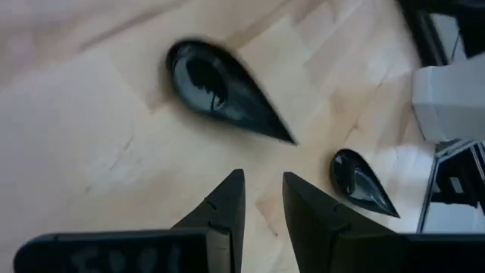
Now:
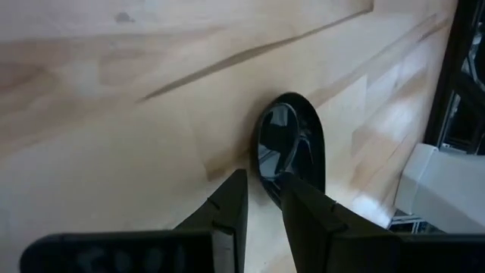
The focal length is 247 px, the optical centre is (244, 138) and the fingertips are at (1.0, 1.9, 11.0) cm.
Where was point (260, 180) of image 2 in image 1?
[197, 111]
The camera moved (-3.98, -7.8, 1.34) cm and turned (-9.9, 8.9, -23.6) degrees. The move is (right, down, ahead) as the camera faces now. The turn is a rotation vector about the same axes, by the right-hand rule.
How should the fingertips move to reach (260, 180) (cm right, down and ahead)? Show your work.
Match in image 1: (197, 111)
Lens distortion: small
With the camera's turn undone = (197, 111) rotated by (9.9, -8.9, 23.6) degrees = (179, 39)
Parallax in y = 39 − 180 = -141 px
Pixels from centre = 39 − 138 = -99 px
Depth = (focal length × move down − pixels from centre × move ahead) ÷ parallax = (247 × (-7.8) − (-99) × 1.34) ÷ (-141) = (-1926.6 − (-132.66)) ÷ (-141) = -1793.94 ÷ (-141) = 12.7 cm
Right of the camera = (x − centre x) × depth ÷ focal length = (260 − 244) × 12.7 ÷ 247 = 0.8 cm
Down from the camera = (y − centre y) × depth ÷ focal length = (180 − 138) × 12.7 ÷ 247 = 2.2 cm
From the fingertips = (right, down, depth) − fingertips = (0.8, 2.2, 12.7) − (1.0, 1.9, 11.0) = (-0.2, 0.3, 1.7) cm
Would the fingertips close on that exact spot? no
